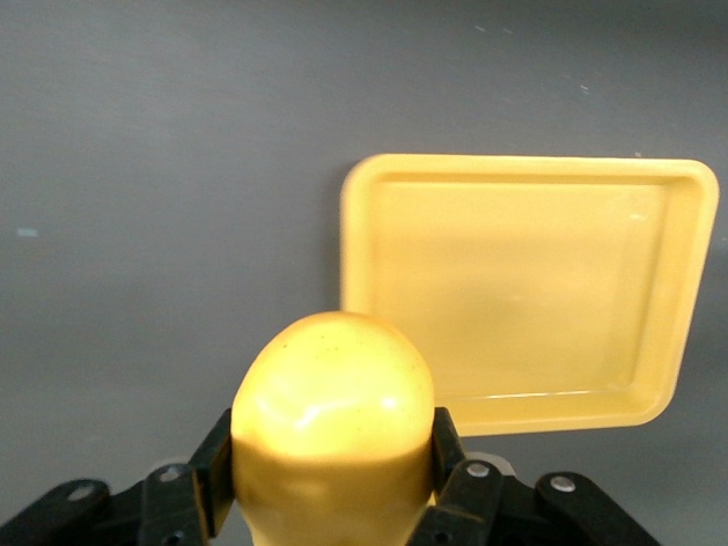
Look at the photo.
**Question:** Locate the tray and estimate the distance from the camera (centimeters). If it isn't there, say N/A.
**Answer:** (675, 344), 42.1 centimetres

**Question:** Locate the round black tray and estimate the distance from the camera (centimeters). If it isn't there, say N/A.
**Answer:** N/A

